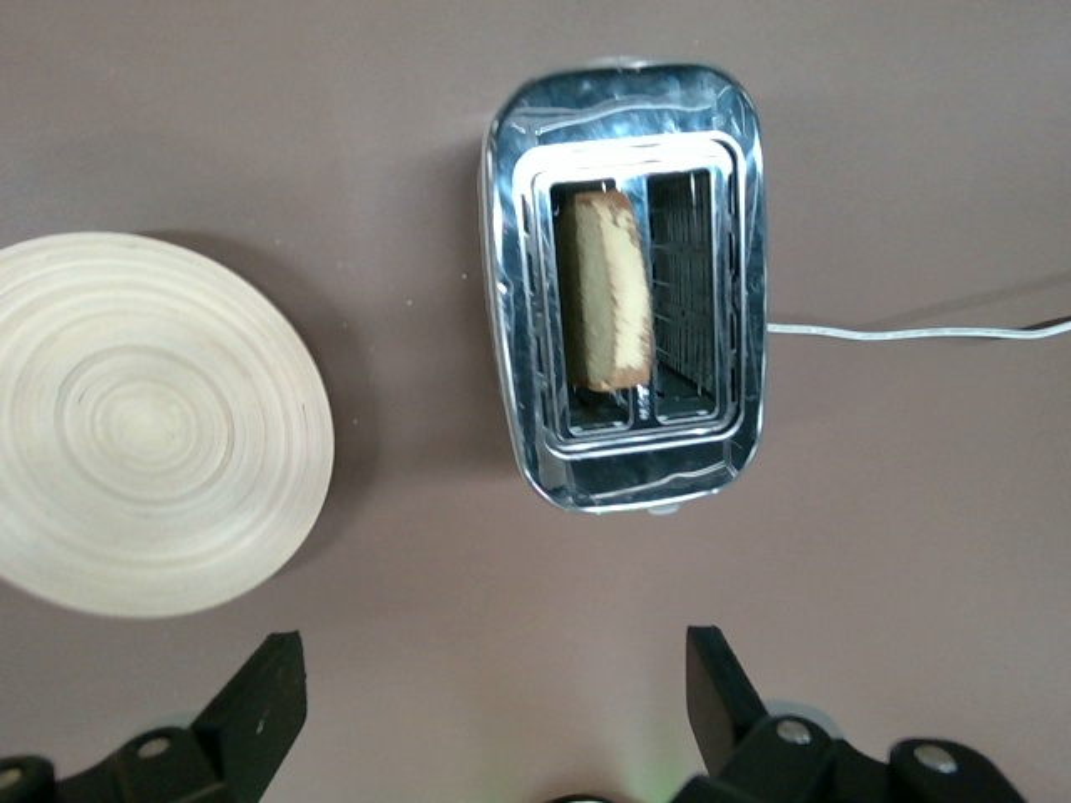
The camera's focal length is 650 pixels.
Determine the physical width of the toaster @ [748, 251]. Roughly 15.7 cm.
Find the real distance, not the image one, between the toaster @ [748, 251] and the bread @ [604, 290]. approx 9.7 cm
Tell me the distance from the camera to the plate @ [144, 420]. Roughly 49.7 cm from the viewpoint.
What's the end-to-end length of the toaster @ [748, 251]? Looks like 24.6 cm.
